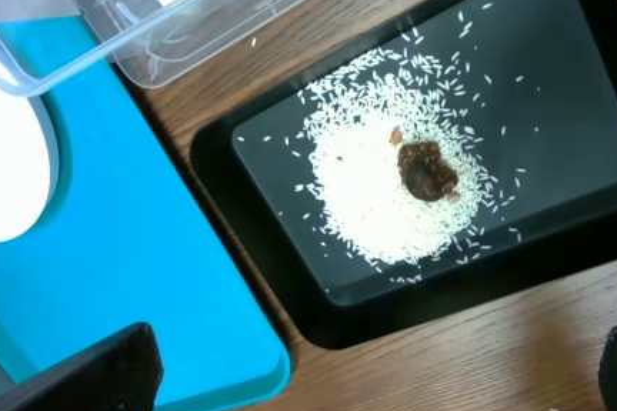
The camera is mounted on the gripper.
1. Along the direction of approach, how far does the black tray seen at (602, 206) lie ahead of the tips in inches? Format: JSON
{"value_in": 8.0}
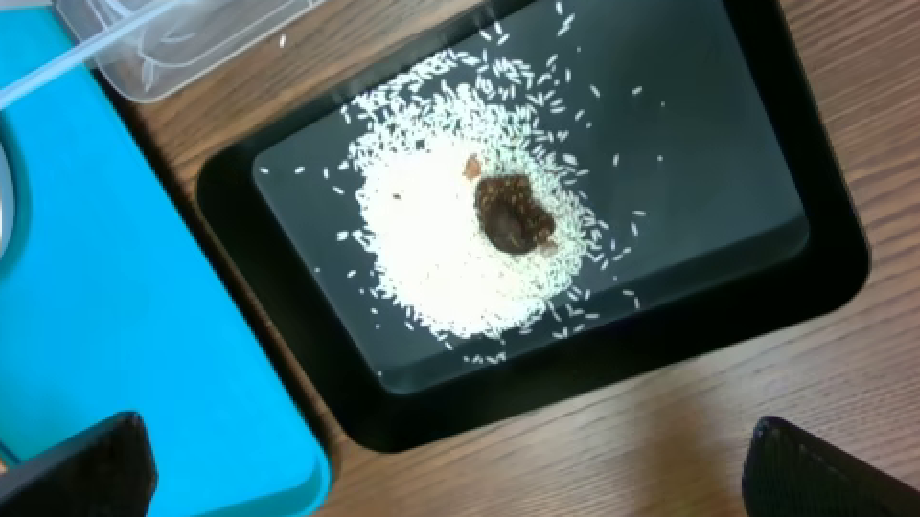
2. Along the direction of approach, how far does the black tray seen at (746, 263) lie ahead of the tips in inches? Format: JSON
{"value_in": 7.9}
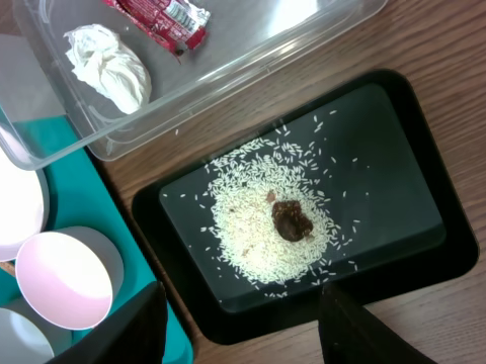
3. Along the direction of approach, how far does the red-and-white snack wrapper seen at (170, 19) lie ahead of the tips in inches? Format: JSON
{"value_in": 9.8}
